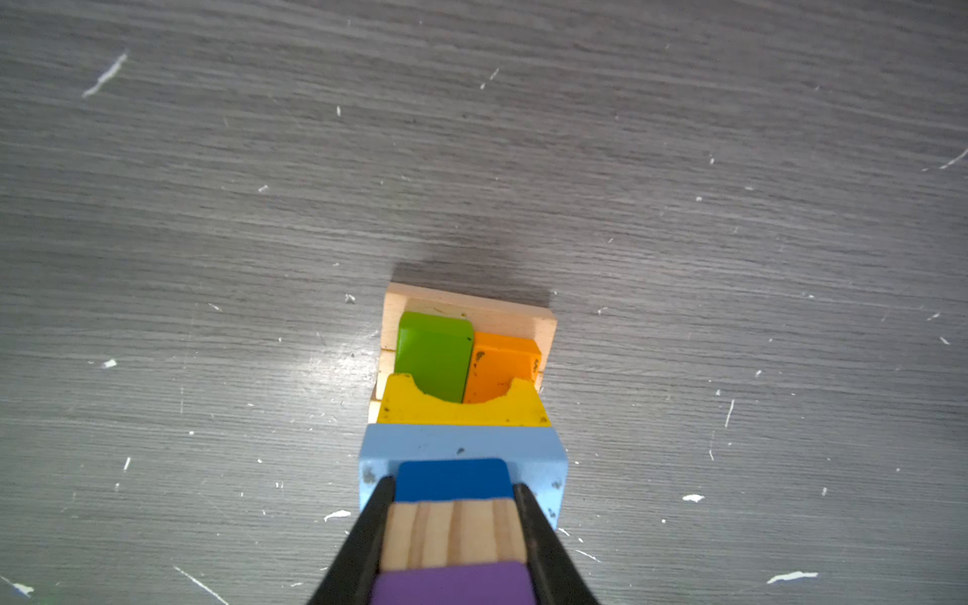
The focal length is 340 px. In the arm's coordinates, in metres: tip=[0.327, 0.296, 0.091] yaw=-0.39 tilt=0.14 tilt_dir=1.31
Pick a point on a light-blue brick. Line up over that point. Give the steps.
Light-blue brick: pixel (461, 445)
Where the gripper would land: (462, 397)
Error right in the picture ≈ 0.000 m
Error up in the picture ≈ 0.011 m (measured in the arm's xy plane; from this camera angle, the point appears below the landing spot)
Picture right, in the arm's axes = (cos(yaw), sin(yaw)) = (cos(-0.39), sin(-0.39)) = (0.925, -0.380)
Picture up, in the arm's axes = (-sin(yaw), cos(yaw)) = (0.380, 0.925)
Move = error right * picture right + error up * picture up = 0.000 * (0.925, -0.380) + 0.011 * (0.380, 0.925) = (0.004, 0.010) m
New position = tip + move = (0.327, 0.296) + (0.004, 0.010) = (0.331, 0.306) m
Distance to move = sqrt(0.004^2 + 0.010^2) = 0.011 m
Already lined up (within 0.02 m)? 0.011 < 0.02, so yes
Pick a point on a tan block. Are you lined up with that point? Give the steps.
Tan block: pixel (453, 535)
Where the gripper would land: (462, 397)
Error right in the picture ≈ -0.001 m
Error up in the picture ≈ 0.014 m (measured in the arm's xy plane; from this camera angle, the point appears below the landing spot)
Picture right, in the arm's axes = (cos(yaw), sin(yaw)) = (cos(-0.39), sin(-0.39)) = (0.925, -0.380)
Picture up, in the arm's axes = (-sin(yaw), cos(yaw)) = (0.380, 0.925)
Move = error right * picture right + error up * picture up = -0.001 * (0.925, -0.380) + 0.014 * (0.380, 0.925) = (0.004, 0.013) m
New position = tip + move = (0.327, 0.296) + (0.004, 0.013) = (0.331, 0.309) m
Distance to move = sqrt(0.004^2 + 0.013^2) = 0.014 m
Lined up (within 0.02 m)? 0.014 < 0.02, so yes
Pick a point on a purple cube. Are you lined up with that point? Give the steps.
Purple cube: pixel (453, 584)
Where the gripper would land: (462, 397)
Error right in the picture ≈ -0.001 m
Error up in the picture ≈ 0.013 m (measured in the arm's xy plane; from this camera angle, the point appears below the landing spot)
Picture right, in the arm's axes = (cos(yaw), sin(yaw)) = (cos(-0.39), sin(-0.39)) = (0.925, -0.380)
Picture up, in the arm's axes = (-sin(yaw), cos(yaw)) = (0.380, 0.925)
Move = error right * picture right + error up * picture up = -0.001 * (0.925, -0.380) + 0.013 * (0.380, 0.925) = (0.004, 0.012) m
New position = tip + move = (0.327, 0.296) + (0.004, 0.012) = (0.331, 0.308) m
Distance to move = sqrt(0.004^2 + 0.012^2) = 0.013 m
Lined up (within 0.02 m)? 0.013 < 0.02, so yes
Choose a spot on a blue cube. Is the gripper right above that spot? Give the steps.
Blue cube: pixel (453, 479)
Where the gripper would land: (462, 397)
Error right in the picture ≈ -0.002 m
Error up in the picture ≈ 0.012 m (measured in the arm's xy plane; from this camera angle, the point appears below the landing spot)
Picture right, in the arm's axes = (cos(yaw), sin(yaw)) = (cos(-0.39), sin(-0.39)) = (0.925, -0.380)
Picture up, in the arm's axes = (-sin(yaw), cos(yaw)) = (0.380, 0.925)
Move = error right * picture right + error up * picture up = -0.002 * (0.925, -0.380) + 0.012 * (0.380, 0.925) = (0.003, 0.012) m
New position = tip + move = (0.327, 0.296) + (0.003, 0.012) = (0.330, 0.308) m
Distance to move = sqrt(0.003^2 + 0.012^2) = 0.012 m
Lined up (within 0.02 m)? 0.012 < 0.02, so yes
